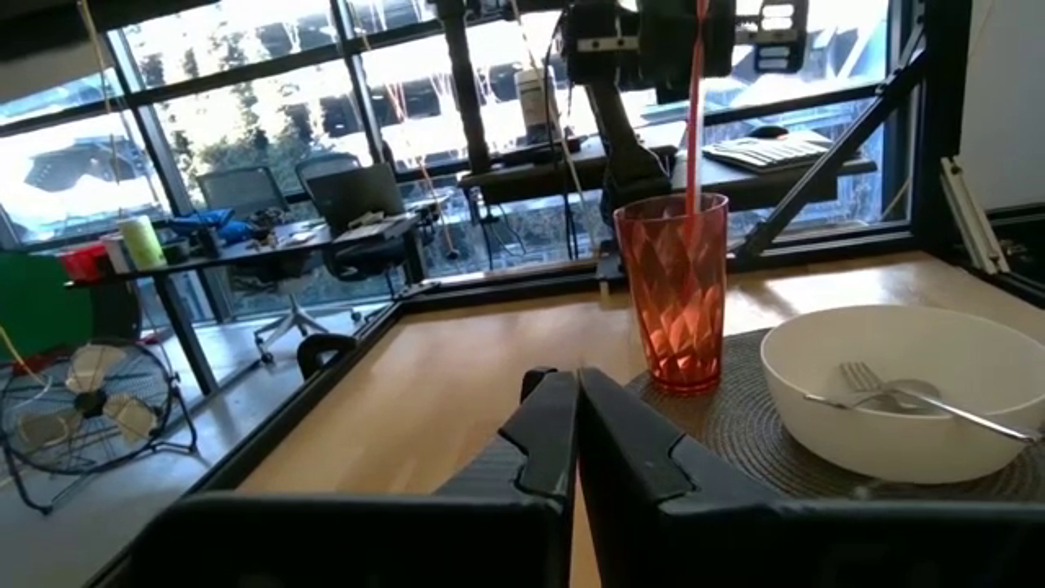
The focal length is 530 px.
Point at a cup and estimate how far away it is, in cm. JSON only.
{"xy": [673, 242], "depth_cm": 41.0}
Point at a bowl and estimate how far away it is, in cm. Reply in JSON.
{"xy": [944, 348], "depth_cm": 38.1}
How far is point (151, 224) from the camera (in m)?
2.33
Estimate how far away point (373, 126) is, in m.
3.38
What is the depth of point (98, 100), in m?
3.47
